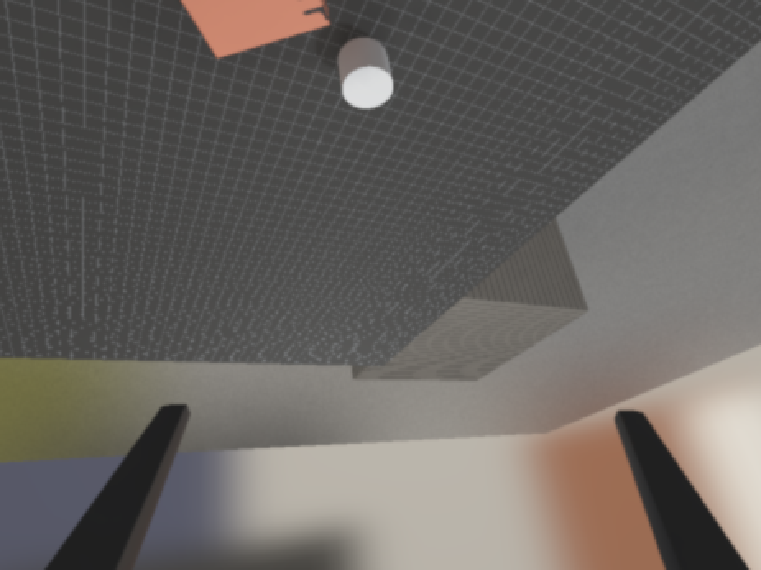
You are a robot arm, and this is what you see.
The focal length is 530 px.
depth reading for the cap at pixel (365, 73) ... 29 cm.
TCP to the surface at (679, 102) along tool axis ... 30 cm.
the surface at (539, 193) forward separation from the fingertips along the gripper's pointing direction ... 32 cm.
